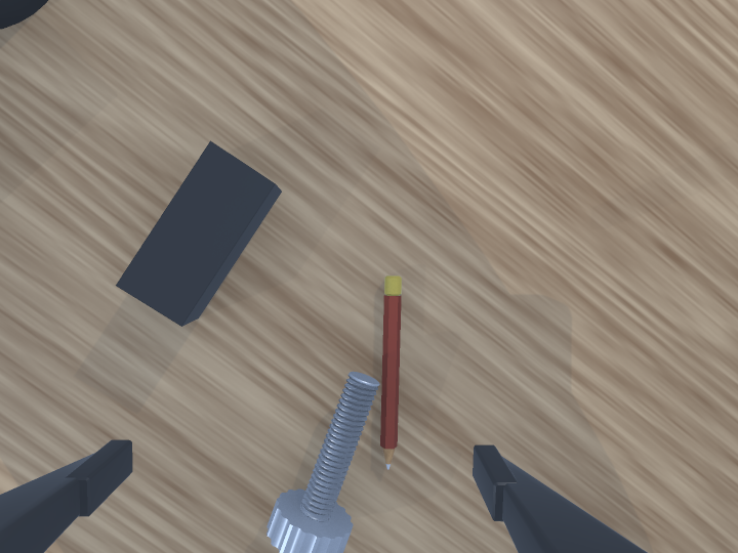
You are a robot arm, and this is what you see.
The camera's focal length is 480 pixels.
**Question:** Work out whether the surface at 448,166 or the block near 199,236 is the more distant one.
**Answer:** the surface at 448,166

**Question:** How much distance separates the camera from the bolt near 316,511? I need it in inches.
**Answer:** 8.7in

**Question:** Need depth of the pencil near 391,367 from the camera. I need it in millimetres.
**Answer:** 239mm

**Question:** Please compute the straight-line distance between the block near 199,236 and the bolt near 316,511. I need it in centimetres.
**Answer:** 13.6cm

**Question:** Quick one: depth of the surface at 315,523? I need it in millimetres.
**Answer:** 219mm

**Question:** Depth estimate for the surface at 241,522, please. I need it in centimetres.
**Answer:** 24.6cm

